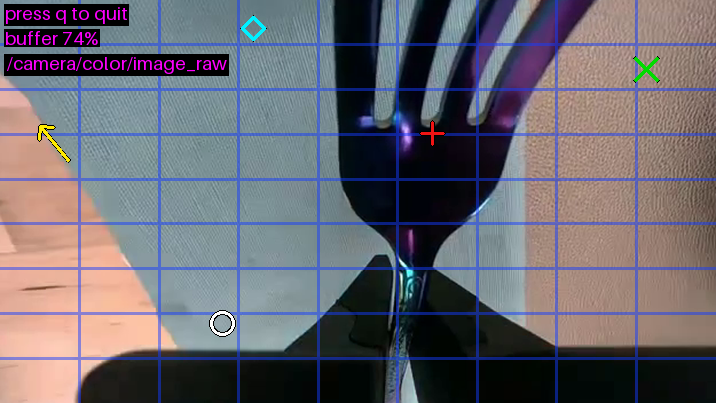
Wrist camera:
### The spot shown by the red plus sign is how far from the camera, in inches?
Approximately 3.0 inches.

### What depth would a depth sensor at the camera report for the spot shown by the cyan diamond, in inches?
Approximately 3.9 inches.

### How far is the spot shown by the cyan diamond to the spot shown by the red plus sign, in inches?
Approximately 2.3 inches.

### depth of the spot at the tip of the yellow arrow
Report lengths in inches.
Approximately 4.0 inches.

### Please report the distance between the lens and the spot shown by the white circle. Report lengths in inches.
Approximately 5.4 inches.

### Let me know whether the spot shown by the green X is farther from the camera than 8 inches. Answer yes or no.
No.

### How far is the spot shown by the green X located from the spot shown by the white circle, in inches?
Approximately 6.7 inches.

